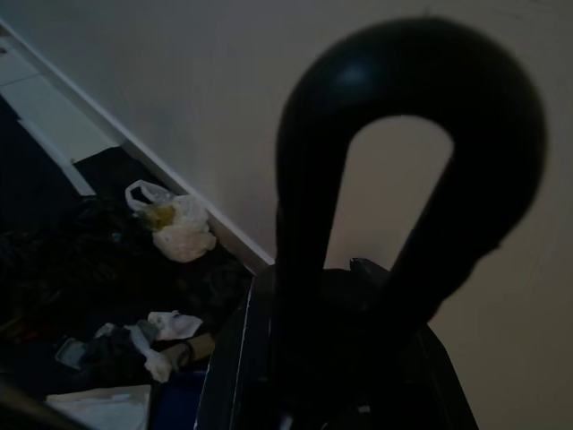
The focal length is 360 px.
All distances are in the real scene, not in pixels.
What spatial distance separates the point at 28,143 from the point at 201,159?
63.5 cm

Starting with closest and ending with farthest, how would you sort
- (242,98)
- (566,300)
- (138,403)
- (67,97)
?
(566,300) < (242,98) < (138,403) < (67,97)

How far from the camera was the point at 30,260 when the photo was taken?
69.8 centimetres

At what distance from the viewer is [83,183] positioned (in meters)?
0.925

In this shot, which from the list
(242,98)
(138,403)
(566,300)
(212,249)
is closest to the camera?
(566,300)

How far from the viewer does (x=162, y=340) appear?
688 mm

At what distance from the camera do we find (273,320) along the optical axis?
7.5 centimetres

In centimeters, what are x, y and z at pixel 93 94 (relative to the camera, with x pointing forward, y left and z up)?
(97.8, 51.5, 31.7)

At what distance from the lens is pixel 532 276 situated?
327mm

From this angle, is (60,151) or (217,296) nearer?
(217,296)

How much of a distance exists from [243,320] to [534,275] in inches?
13.57

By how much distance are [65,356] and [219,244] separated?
354 mm

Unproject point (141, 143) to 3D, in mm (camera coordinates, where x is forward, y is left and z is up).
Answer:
(910, 360, 170)

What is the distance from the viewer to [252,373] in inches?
2.63

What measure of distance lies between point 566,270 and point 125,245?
0.659 metres

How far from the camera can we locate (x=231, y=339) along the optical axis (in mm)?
74

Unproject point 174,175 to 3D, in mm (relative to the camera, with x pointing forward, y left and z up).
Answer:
(849, 257, 85)

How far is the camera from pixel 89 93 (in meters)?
0.999

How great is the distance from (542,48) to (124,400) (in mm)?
731

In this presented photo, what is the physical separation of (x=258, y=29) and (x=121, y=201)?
54.3 cm

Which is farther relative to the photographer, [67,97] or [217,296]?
[67,97]

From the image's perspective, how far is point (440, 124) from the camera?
63 mm
